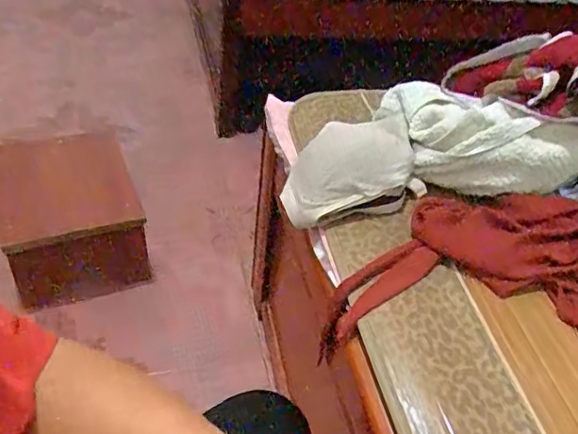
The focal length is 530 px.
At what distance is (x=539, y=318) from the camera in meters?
0.57

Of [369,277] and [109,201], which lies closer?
[369,277]

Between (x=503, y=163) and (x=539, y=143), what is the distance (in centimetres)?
4.8

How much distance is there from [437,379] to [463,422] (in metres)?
0.05

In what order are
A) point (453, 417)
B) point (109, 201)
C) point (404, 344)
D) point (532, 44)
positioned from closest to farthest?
point (453, 417), point (404, 344), point (532, 44), point (109, 201)

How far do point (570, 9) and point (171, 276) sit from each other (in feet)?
4.72

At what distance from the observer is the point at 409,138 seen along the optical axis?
0.71m

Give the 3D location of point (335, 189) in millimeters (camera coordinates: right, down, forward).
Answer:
(57, -33, 661)

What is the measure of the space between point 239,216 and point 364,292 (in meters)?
0.85

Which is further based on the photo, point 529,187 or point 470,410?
point 529,187

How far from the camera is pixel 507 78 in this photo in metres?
0.69

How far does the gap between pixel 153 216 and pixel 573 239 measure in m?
1.00

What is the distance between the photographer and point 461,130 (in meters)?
0.65

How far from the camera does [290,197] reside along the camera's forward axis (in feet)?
2.20

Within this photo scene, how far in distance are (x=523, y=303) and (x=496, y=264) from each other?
52 mm

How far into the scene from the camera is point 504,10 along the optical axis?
1636 mm

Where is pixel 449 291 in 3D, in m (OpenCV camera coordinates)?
(0.180, 0.084, 0.597)

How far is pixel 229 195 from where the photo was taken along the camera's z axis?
1.43 meters

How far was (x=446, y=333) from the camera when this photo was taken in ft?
1.85

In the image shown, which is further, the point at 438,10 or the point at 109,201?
the point at 438,10

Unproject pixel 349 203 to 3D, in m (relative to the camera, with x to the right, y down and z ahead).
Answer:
(0.075, -0.016, 0.663)

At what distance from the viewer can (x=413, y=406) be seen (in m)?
0.50

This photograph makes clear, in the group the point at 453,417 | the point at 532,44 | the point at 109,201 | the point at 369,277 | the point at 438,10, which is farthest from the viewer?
the point at 438,10
